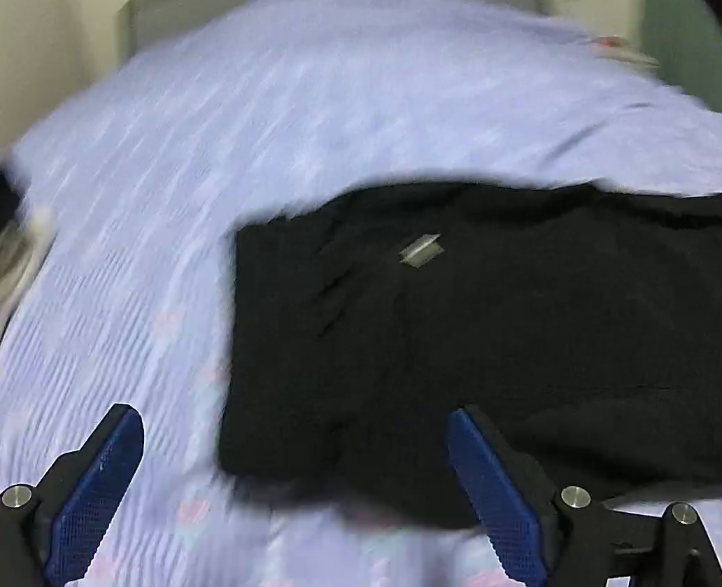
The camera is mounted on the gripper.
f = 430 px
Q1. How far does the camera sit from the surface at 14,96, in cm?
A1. ~124.9 centimeters

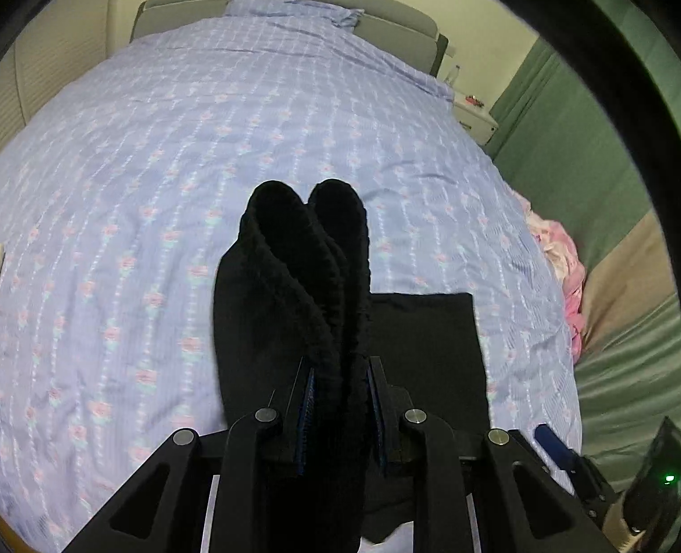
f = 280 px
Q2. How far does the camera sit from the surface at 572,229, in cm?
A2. ~90.9 centimeters

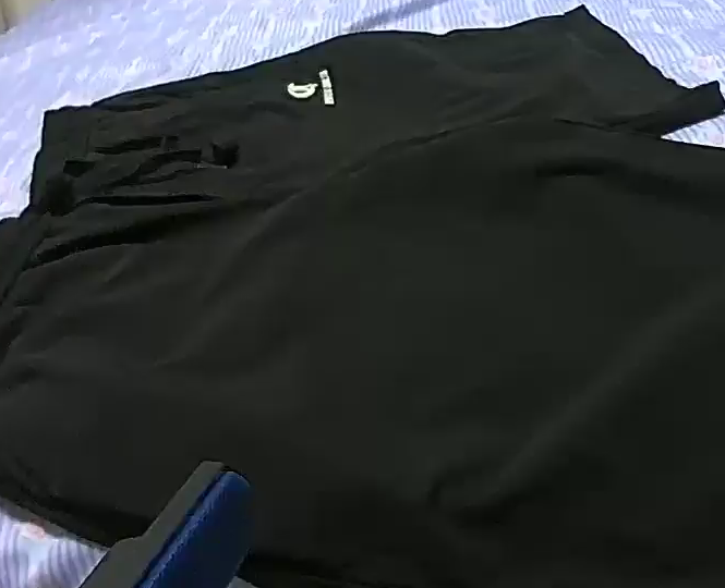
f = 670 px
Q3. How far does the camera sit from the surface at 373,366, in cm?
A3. ~29.8 centimeters

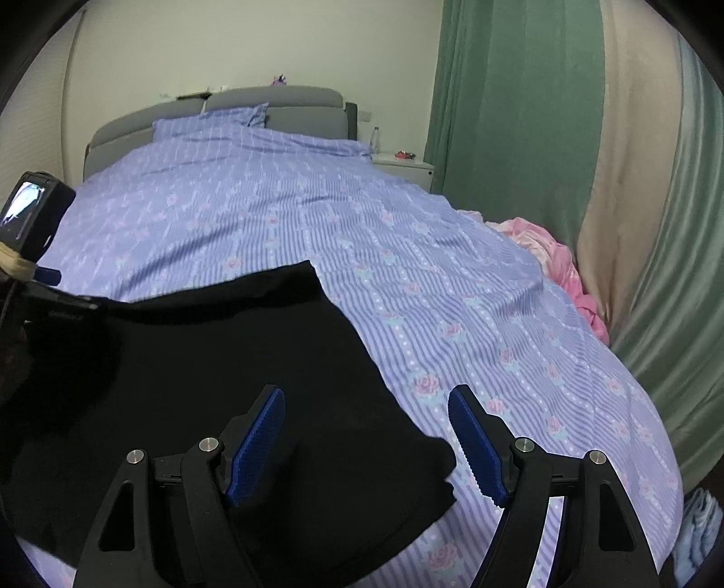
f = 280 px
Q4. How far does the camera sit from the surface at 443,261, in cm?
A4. ~37.7 centimeters

